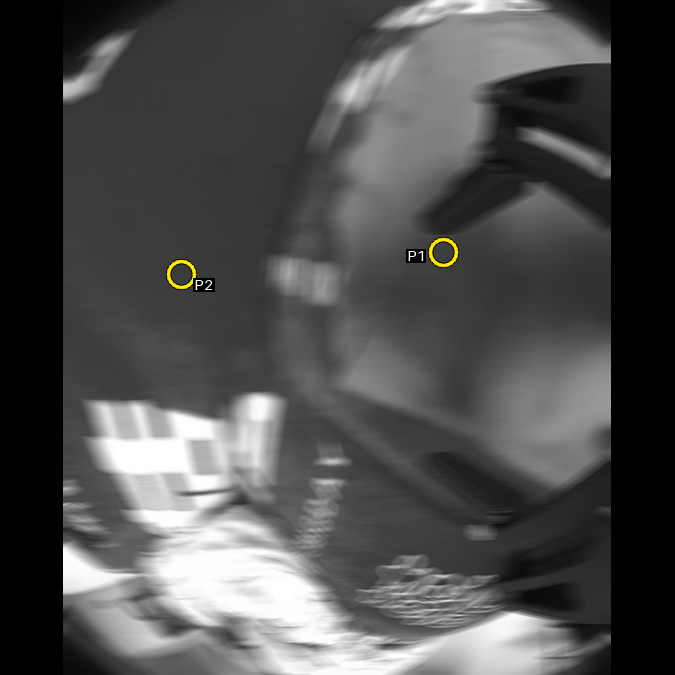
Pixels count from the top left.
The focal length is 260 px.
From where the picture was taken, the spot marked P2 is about 19.5 cm away.
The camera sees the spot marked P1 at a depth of 16.0 cm.
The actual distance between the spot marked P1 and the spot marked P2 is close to 22.0 cm.
